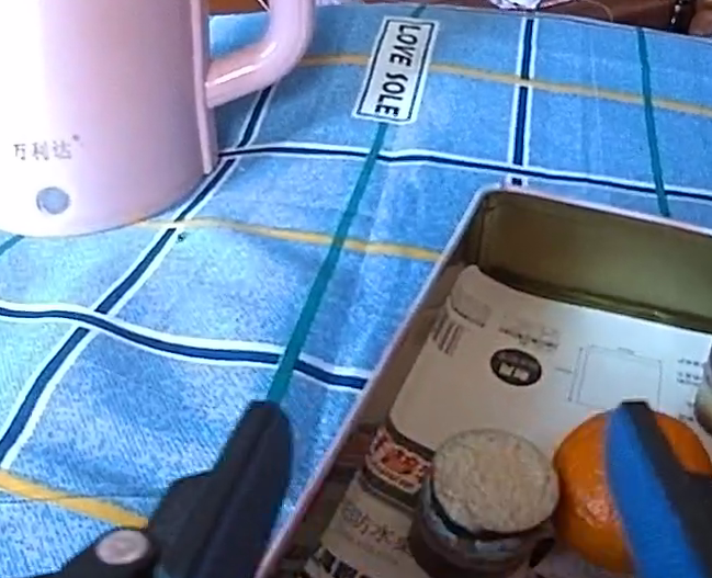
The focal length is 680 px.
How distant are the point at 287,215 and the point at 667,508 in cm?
25.3

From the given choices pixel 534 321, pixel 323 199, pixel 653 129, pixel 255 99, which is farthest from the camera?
pixel 255 99

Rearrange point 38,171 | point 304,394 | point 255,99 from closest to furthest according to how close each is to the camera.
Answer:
1. point 304,394
2. point 38,171
3. point 255,99

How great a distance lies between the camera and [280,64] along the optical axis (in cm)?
32.3

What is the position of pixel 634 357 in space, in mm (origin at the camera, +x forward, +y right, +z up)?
(236, 104, -27)

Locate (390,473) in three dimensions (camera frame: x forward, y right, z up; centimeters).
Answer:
(18.8, 0.9, -5.3)

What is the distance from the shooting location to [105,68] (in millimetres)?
272

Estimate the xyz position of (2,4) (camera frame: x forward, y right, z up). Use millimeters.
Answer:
(244, -158, 118)

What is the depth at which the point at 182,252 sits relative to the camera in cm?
28.6

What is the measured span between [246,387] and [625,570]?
5.20 inches

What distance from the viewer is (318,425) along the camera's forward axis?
21.1 centimetres

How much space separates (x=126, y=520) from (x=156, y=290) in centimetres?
11.3

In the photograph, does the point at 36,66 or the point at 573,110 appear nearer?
the point at 36,66

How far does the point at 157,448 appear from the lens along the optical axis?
0.656ft

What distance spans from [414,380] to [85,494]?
0.110m

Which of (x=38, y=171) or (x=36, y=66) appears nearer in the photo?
(x=36, y=66)

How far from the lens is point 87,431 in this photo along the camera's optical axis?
0.654 feet

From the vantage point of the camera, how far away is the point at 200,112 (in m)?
0.330

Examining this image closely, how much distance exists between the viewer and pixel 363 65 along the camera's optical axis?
0.396 metres

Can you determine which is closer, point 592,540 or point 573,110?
point 592,540

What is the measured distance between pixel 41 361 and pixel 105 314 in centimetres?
3.5

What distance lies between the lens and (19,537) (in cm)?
16.3

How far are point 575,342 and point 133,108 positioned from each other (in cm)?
21.7
